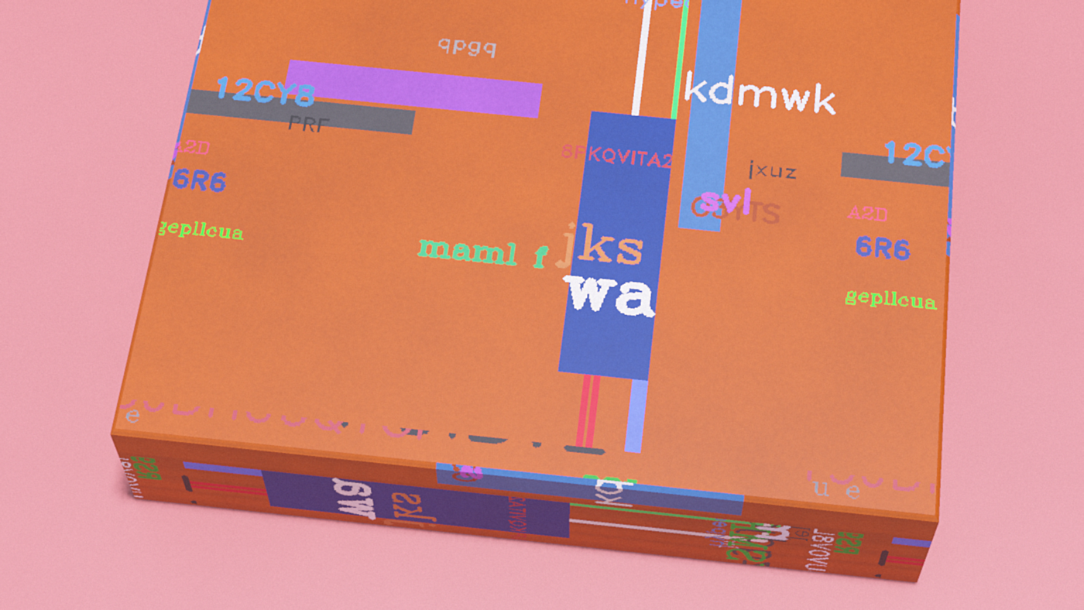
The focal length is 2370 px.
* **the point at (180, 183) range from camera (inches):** 16.1
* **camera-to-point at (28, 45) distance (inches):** 18.0
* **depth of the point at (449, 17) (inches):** 16.7
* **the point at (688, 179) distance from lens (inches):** 16.1
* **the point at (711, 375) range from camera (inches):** 15.4
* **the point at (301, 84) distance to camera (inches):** 16.5
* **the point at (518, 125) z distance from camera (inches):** 16.3
